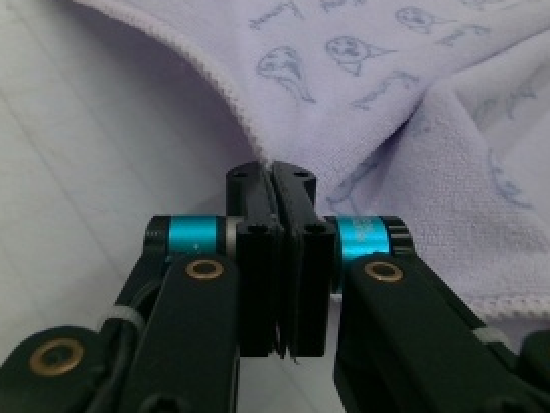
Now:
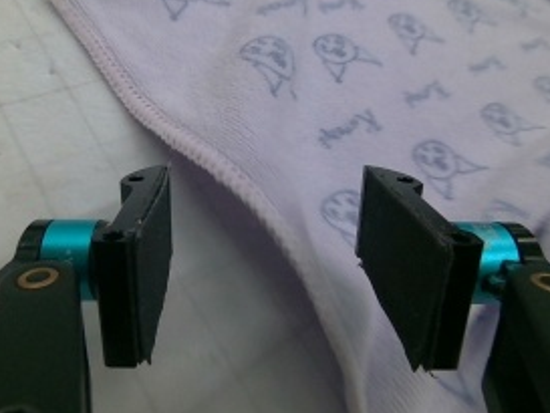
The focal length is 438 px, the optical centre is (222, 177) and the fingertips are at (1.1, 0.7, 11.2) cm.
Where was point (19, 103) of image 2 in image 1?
out of view
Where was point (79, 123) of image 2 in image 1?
[35, 46]
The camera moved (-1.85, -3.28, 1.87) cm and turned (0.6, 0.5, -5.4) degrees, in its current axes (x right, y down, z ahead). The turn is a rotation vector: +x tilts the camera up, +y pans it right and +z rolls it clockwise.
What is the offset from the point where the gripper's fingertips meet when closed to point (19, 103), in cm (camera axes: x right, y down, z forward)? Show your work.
Same point in image 1: out of view, so can't triangulate
Estimated depth ≈ 12.5 cm
Right of the camera = (x - centre x) × depth / focal length = (19 - 222) × 12.5 / 438 = -5.8 cm
Down from the camera = (y - centre y) × depth / focal length = (103 - 177) × 12.5 / 438 = -2.1 cm
Offset = (right, down, depth) - fingertips = (-5.8, -2.1, 12.5) - (1.1, 0.7, 11.2) = (-6.9, -2.8, 1.3) cm
Would closing now pinch that exact spot? no
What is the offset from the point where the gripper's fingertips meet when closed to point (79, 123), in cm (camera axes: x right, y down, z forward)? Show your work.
Same point in image 1: (35, 46)
Lens distortion: small
Without the rotation = (35, 46) rotated by (-0.6, -0.5, 5.4) degrees = (44, 33)
Disparity in y = 33 - 123 = -90 px
Pixels from centre = 33 - 177 = -144 px
Depth = (focal length × move down - pixels from centre × move ahead) / disparity = (438 × (-3.28) - (-144) × 1.87) / (-90) = (-1436.64 - (-269.28)) / (-90) = -1167.36 / (-90) = 13.0 cm
Right of the camera = (x - centre x) × depth / focal length = (79 - 222) × 13.0 / 438 = -4.2 cm
Down from the camera = (y - centre y) × depth / focal length = (123 - 177) × 13.0 / 438 = -1.6 cm
Offset = (right, down, depth) - fingertips = (-4.2, -1.6, 13.0) - (1.1, 0.7, 11.2) = (-5.3, -2.3, 1.8) cm
Would closing now pinch that exact spot? no
